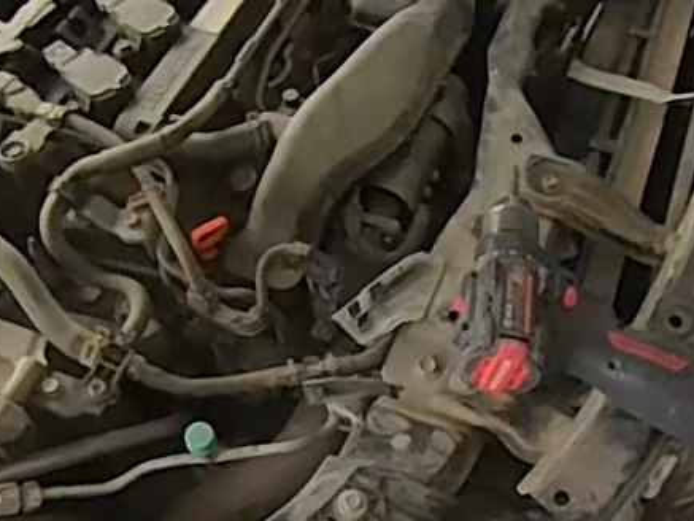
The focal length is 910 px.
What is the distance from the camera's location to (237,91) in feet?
2.55

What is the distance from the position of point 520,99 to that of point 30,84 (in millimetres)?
403

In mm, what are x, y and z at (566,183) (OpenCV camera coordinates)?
(169, -59, 699)

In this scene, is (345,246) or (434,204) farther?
(434,204)

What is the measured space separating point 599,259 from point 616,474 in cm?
19.0

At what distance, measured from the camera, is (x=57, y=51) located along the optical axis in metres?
0.76

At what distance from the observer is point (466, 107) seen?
2.840 feet

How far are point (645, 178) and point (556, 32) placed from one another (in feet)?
0.58

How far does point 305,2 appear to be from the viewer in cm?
86.2

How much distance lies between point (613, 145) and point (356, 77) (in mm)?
237

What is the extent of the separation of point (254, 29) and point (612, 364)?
0.43 metres

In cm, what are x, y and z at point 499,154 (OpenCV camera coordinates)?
(12.2, -8.4, 72.6)

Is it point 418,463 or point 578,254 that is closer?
point 418,463

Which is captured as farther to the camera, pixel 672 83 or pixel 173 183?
pixel 672 83

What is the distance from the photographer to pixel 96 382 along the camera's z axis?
0.61 metres

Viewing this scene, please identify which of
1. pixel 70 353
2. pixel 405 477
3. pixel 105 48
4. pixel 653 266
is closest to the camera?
pixel 405 477

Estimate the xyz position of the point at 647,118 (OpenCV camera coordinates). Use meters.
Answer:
(0.267, -0.127, 0.808)

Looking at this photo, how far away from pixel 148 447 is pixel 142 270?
0.13 meters

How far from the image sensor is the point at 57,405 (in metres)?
0.61

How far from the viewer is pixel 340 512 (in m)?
0.55

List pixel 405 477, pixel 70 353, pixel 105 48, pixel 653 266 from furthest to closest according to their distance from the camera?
1. pixel 105 48
2. pixel 653 266
3. pixel 70 353
4. pixel 405 477

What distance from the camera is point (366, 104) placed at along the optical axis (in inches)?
29.15

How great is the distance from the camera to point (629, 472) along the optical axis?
589mm
